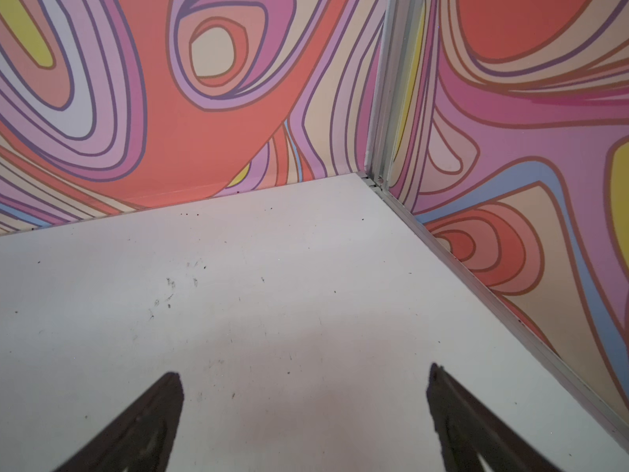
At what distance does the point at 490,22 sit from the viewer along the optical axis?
28.2 centimetres

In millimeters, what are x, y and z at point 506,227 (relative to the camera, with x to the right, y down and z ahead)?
(212, -9, 307)

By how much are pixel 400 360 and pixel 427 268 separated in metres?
0.12

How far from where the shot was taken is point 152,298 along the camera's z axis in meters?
0.27

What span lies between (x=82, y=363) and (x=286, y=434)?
0.596 ft

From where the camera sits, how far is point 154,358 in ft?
0.71

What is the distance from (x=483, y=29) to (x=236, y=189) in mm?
378

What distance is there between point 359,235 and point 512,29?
24.1 cm

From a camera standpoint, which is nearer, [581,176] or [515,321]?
[581,176]

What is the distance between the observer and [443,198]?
1.280 feet

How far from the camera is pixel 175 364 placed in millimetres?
215

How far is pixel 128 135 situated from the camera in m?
0.36

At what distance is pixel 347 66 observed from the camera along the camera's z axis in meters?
0.41

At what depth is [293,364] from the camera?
220 millimetres

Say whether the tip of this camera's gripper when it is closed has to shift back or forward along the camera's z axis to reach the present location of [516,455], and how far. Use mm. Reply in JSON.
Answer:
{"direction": "back", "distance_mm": 33}

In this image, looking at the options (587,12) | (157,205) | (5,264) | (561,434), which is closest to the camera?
(561,434)

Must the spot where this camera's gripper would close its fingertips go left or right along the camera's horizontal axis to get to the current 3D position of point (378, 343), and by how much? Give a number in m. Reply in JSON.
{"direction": "right", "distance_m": 0.062}

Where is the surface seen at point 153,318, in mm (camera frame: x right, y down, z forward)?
(-156, 75, 248)

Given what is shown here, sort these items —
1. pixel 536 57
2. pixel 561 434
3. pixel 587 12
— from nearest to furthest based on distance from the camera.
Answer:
pixel 561 434
pixel 587 12
pixel 536 57

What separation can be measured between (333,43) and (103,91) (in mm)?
316

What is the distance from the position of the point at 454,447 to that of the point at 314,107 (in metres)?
0.43

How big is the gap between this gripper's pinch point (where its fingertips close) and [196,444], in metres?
0.14

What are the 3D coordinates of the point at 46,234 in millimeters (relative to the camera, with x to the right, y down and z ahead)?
(-367, -3, 340)

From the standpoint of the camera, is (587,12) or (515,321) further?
(515,321)

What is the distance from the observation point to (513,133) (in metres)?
0.28

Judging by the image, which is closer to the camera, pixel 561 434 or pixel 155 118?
pixel 561 434

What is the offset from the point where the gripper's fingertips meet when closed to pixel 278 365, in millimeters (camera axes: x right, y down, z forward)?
(-24, 50, 124)
